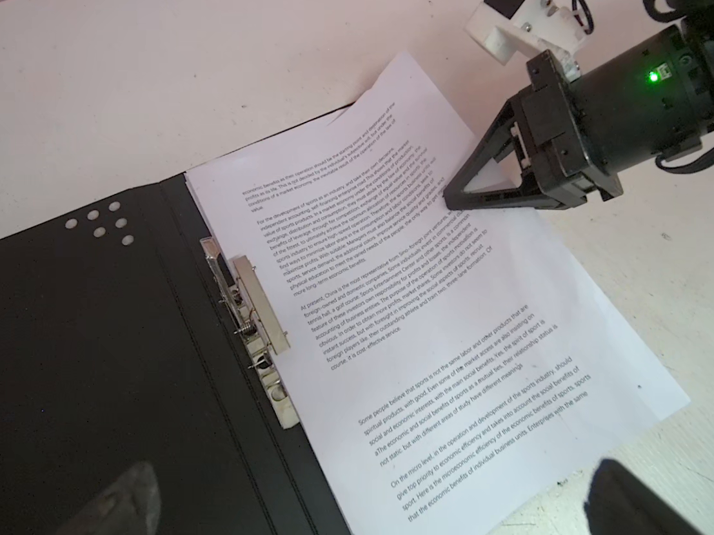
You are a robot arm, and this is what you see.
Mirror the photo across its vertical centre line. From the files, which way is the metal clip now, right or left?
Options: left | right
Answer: right
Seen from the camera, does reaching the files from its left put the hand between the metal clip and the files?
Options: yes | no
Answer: yes
